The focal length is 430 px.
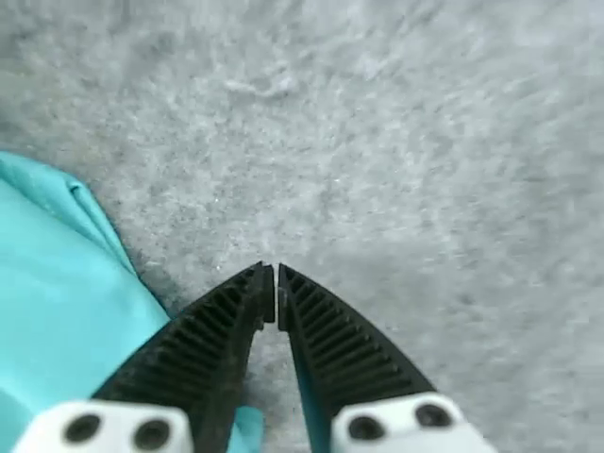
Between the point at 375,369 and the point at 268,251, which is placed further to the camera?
the point at 268,251

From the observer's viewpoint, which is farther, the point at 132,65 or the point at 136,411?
the point at 132,65

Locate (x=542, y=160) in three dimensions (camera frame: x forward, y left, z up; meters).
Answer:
(0.135, -0.077, 0.019)

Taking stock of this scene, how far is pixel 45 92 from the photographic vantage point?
12.3 cm

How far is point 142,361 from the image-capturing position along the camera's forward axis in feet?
0.292

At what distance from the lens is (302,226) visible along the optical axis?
0.463ft

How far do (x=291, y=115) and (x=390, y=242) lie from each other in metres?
0.053

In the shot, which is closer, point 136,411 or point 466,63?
point 136,411

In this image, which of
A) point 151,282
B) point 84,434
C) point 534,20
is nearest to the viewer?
point 84,434

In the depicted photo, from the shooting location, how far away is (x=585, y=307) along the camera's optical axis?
15.7 cm

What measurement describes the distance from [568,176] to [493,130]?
0.101 ft

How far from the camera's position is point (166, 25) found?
4.65 inches

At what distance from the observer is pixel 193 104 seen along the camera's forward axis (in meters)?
0.126

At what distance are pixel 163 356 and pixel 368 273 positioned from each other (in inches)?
3.10

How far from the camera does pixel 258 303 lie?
0.392 ft

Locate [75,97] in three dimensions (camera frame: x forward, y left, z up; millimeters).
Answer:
(124, 64, 36)

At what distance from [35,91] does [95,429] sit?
0.097 metres

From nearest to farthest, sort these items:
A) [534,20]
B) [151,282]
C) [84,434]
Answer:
1. [84,434]
2. [534,20]
3. [151,282]

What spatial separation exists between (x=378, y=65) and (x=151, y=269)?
0.098 metres

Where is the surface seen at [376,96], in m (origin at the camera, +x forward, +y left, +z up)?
(0.126, -0.023, 0.037)

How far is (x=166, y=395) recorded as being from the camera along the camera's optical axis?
82 mm

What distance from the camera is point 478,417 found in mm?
176

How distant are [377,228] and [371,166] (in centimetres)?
2.1
